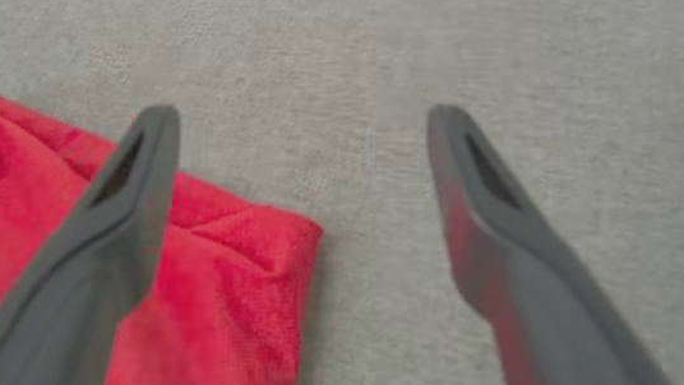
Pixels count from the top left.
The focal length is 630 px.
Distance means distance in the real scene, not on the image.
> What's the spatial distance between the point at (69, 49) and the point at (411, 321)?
Around 0.230 meters
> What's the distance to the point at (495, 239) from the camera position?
Around 0.084 meters
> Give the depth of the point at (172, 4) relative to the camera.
Around 0.324 meters
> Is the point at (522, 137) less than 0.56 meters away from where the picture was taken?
Yep
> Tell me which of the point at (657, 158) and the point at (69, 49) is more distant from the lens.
The point at (69, 49)
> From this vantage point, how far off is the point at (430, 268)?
Around 0.226 meters
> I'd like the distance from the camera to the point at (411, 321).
Around 0.218 meters
